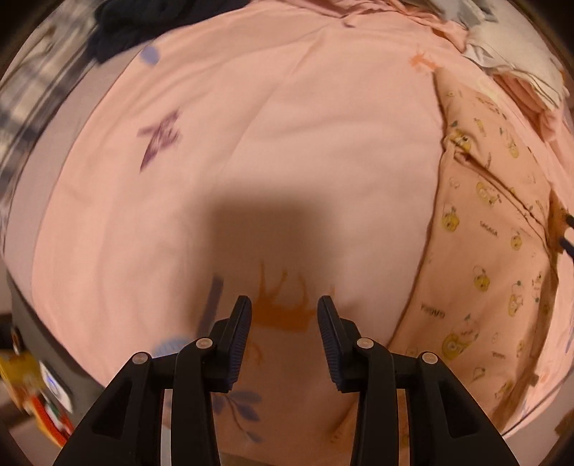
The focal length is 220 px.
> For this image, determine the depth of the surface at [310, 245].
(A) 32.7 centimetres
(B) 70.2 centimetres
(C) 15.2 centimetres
C
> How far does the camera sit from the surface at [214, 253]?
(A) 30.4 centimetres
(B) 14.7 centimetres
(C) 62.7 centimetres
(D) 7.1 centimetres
B
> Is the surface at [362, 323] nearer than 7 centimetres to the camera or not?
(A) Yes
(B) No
B
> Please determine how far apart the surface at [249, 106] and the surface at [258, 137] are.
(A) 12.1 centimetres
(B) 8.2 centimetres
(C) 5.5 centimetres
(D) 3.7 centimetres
D
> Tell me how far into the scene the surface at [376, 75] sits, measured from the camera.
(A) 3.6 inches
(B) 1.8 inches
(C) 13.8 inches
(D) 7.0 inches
D
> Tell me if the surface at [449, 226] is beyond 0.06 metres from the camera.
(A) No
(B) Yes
B
